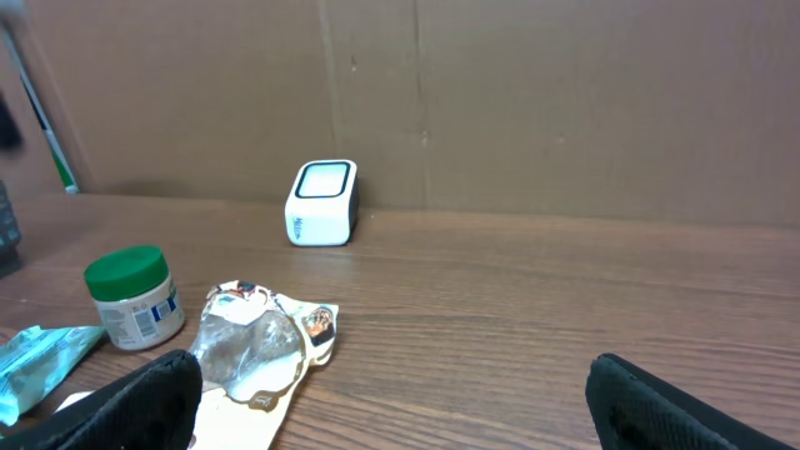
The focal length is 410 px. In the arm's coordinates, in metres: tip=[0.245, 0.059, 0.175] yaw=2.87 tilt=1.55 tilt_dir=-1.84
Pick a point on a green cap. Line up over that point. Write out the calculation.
Green cap: pixel (129, 270)
Going straight down, the gripper lands: below the image
Error right in the image ~ -0.259 m
Error up in the image ~ 0.243 m
Image right, in the arm's axes = (cos(yaw), sin(yaw)) = (cos(2.87), sin(2.87)) = (-0.963, 0.268)
Image up, in the arm's axes = (-sin(yaw), cos(yaw)) = (-0.268, -0.963)
Move = error right * image right + error up * image up = -0.259 * (-0.963, 0.268) + 0.243 * (-0.268, -0.963) = (0.184, -0.303) m
Goal = tip + move = (0.245, 0.059) + (0.184, -0.303) = (0.429, -0.244) m
Distance to move = sqrt(0.184**2 + (-0.303)**2) = 0.354 m
Lined up before moving (within 0.02 m)? 0.354 >= 0.02, so no
